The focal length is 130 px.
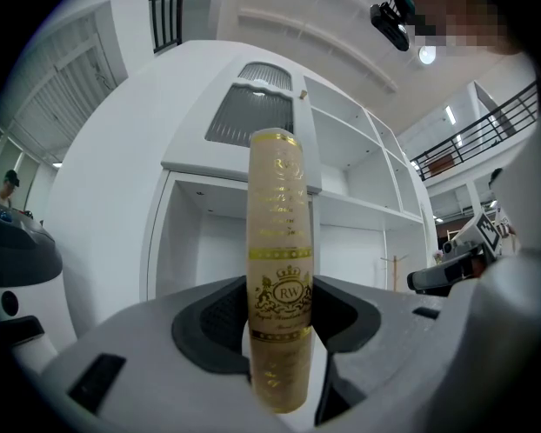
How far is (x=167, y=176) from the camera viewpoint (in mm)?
184

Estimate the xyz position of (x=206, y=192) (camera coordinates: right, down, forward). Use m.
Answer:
(-0.123, -0.046, 0.238)

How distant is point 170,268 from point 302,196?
251 mm

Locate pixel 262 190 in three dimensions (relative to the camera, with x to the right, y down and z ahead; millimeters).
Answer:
(-5, -16, 79)

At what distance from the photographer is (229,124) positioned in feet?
0.76

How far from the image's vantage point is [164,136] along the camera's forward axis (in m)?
0.44

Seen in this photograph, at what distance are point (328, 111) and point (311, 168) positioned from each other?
631mm

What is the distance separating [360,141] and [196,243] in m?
0.72

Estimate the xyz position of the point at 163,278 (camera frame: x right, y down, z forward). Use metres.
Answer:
(-0.174, 0.102, 0.170)

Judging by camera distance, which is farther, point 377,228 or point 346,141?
point 377,228

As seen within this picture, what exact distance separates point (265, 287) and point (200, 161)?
21.1 centimetres

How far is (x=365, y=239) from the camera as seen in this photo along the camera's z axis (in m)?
0.59

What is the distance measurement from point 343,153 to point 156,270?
0.73 meters

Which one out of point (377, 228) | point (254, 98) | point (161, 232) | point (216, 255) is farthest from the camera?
point (377, 228)

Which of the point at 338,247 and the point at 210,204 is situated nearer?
the point at 210,204

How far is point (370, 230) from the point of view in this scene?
62.1 centimetres

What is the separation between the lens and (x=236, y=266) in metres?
0.41

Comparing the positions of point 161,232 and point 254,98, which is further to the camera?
point 254,98

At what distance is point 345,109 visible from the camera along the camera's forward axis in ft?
1.78

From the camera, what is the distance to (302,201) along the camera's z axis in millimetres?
83

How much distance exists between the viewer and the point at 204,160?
7.63 inches

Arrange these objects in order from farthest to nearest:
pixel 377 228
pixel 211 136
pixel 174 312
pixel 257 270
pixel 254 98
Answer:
pixel 377 228 > pixel 254 98 > pixel 211 136 > pixel 257 270 > pixel 174 312

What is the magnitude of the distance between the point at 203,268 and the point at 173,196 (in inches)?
10.94
